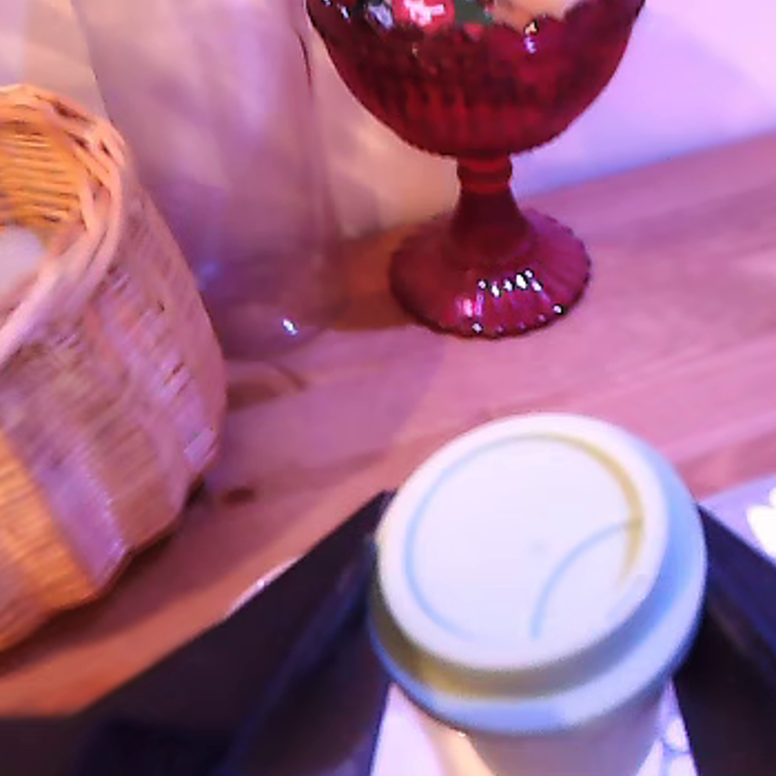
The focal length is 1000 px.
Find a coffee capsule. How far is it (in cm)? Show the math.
Position in the image: (531, 566)
Endpoints: (376, 541), (686, 655)
Apparent span = √((686 - 376)² + (655 - 541)²) = 330 px
Real span ≈ 3.4 cm
Depth = focal length × real span / apparent span = 1000 × 3.4 / 330 = 10.3 cm
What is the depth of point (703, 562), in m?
0.101
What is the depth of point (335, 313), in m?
0.443
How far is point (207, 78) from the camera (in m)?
0.359
